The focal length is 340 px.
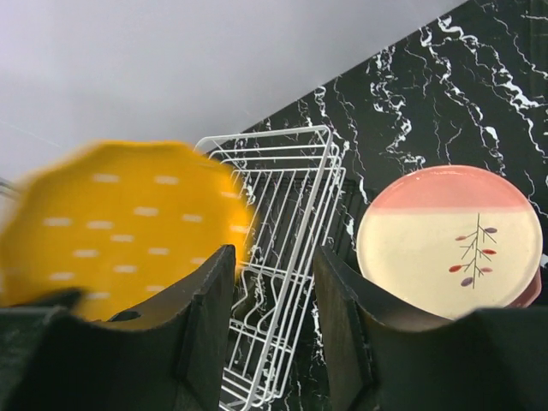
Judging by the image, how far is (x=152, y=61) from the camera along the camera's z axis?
0.626 m

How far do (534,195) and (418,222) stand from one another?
0.140 metres

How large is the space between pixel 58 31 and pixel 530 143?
0.746 meters

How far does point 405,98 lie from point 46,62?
647 mm

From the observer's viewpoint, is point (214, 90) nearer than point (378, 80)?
No

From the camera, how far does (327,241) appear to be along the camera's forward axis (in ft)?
1.803

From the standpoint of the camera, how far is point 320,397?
454 millimetres

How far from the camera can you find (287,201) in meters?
0.634

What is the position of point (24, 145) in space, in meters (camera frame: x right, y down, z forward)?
(-0.584, -0.146, 0.765)

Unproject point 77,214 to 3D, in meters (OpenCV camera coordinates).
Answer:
(-0.139, 0.004, 0.232)

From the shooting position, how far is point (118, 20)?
55.7 cm

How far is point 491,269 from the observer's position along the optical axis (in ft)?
1.221

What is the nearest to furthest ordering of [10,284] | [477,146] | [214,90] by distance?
1. [10,284]
2. [477,146]
3. [214,90]

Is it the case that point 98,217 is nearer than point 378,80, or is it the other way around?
point 98,217

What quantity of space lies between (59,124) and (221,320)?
794 millimetres

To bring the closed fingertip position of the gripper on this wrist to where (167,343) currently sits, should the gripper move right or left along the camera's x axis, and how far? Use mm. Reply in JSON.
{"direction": "left", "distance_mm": 18}

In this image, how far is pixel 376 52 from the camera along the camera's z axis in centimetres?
66.5

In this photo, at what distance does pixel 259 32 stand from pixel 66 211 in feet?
1.667

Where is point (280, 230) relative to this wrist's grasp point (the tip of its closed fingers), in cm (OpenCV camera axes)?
(0.7, 2.0, 46.5)

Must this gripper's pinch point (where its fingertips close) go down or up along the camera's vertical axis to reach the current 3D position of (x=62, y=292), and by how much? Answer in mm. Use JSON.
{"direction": "down", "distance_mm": 42}

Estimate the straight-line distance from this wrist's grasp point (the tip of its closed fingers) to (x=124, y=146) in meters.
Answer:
0.148

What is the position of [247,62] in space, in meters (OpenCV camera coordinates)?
(-0.058, -0.287, 0.655)

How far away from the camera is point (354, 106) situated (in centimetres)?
63.9

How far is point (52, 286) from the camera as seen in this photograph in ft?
0.785

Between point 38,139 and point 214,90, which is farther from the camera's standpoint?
point 38,139

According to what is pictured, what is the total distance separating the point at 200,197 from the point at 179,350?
0.217m

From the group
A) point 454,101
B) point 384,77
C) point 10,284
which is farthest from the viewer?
point 384,77
